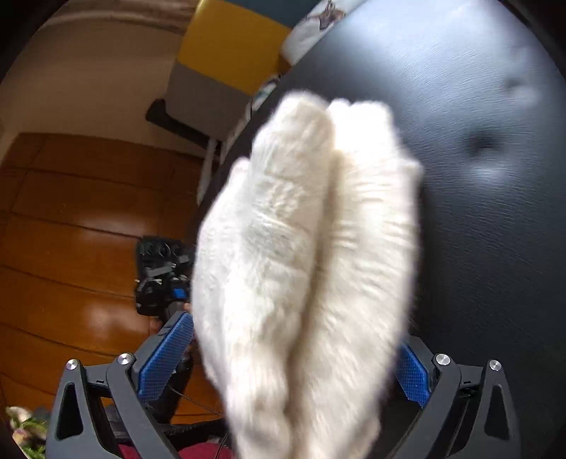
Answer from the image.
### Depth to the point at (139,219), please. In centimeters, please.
131.6 centimeters.

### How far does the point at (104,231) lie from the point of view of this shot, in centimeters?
113.4 centimeters.

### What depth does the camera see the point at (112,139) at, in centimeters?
124.2 centimeters.

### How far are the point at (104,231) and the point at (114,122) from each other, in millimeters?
846 millimeters.

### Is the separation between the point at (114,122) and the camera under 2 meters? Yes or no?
Yes.

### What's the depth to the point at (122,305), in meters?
1.117 meters.

